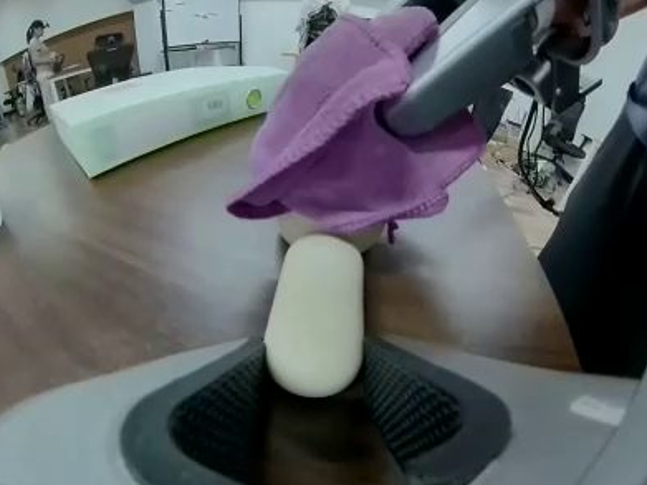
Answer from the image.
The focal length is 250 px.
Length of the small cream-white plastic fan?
6.7 cm
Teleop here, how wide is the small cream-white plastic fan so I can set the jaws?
4.0 cm
